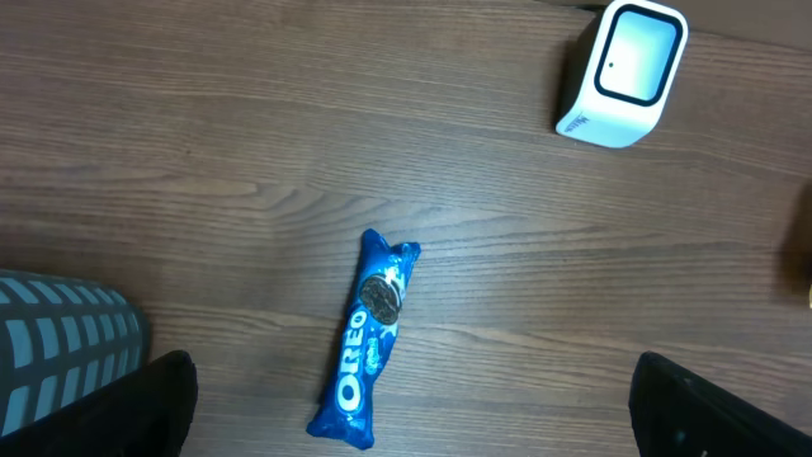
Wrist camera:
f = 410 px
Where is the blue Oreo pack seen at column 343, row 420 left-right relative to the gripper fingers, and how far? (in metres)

Should be 0.056 metres left.

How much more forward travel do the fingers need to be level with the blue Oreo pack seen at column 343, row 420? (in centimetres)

Around 17.8 centimetres to go.

